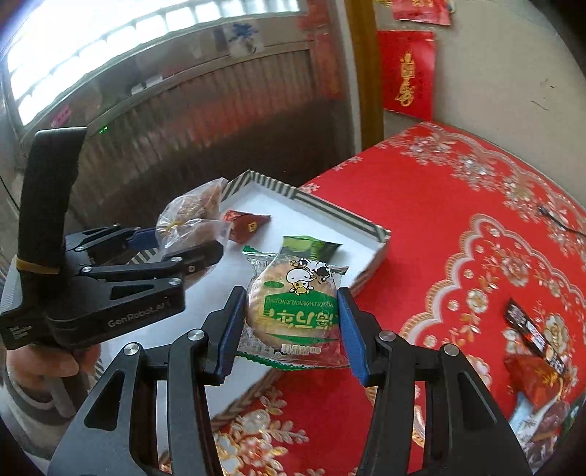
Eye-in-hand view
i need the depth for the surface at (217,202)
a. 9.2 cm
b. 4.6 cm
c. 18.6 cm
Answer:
c. 18.6 cm
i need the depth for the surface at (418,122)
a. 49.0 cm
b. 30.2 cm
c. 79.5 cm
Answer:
a. 49.0 cm
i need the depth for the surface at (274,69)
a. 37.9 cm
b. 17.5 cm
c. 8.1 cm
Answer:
a. 37.9 cm
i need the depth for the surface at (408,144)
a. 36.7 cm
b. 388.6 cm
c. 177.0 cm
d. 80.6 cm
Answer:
a. 36.7 cm
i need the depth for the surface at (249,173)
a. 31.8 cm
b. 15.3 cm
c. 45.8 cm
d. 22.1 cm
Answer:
a. 31.8 cm
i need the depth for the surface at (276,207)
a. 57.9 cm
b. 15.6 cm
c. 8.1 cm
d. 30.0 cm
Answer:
d. 30.0 cm
